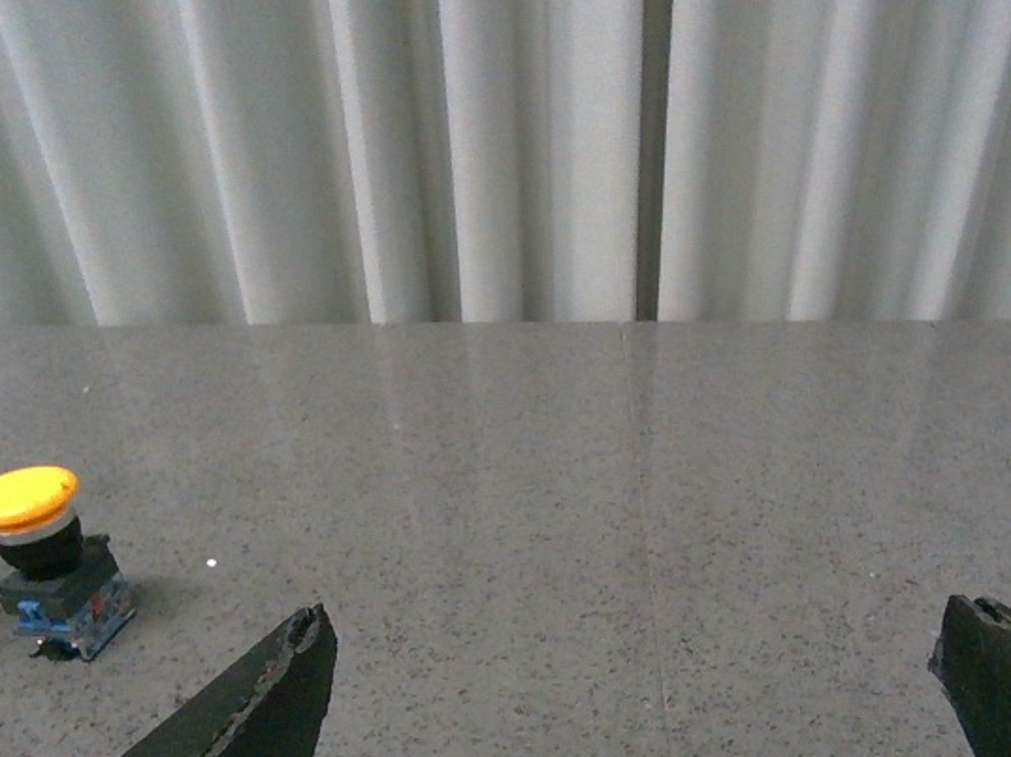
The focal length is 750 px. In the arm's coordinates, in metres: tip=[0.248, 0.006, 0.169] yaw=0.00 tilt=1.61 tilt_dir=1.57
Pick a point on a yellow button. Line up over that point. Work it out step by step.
Yellow button: at (40, 558)
Spot straight below the gripper: below the picture
Gap right in the picture ≈ -0.213 m
Gap up in the picture ≈ 0.162 m
Picture right, in the arm's axes = (cos(yaw), sin(yaw)) = (cos(0.00), sin(0.00)) = (1.000, 0.000)
Picture up, in the arm's axes = (-sin(yaw), cos(yaw)) = (0.000, 1.000)
Move = gap right · picture right + gap up · picture up = -0.213 · (1.000, 0.000) + 0.162 · (0.000, 1.000) = (-0.213, 0.162) m
New position = tip + move = (0.248, 0.006) + (-0.213, 0.162) = (0.035, 0.168) m
Distance to move = √((-0.213)² + 0.162²) = 0.268 m
Lined up before moving (within 0.02 m)? 0.268 ≥ 0.02, so no
